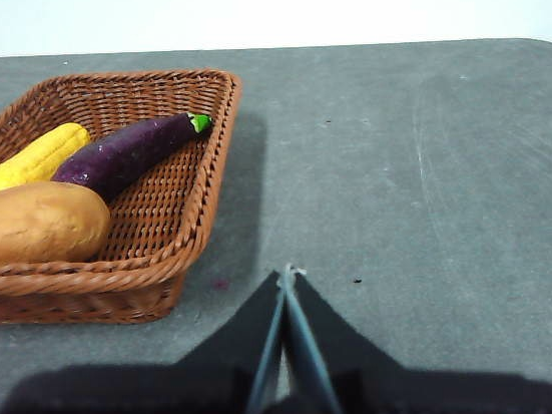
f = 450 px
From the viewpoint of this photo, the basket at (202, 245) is 0.238 m away.
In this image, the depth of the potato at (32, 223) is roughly 0.254 m.
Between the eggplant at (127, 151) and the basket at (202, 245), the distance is 0.150 m.
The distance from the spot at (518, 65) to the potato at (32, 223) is 0.615 m.
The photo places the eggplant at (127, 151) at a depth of 0.352 m.
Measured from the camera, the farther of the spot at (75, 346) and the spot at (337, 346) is the spot at (75, 346).
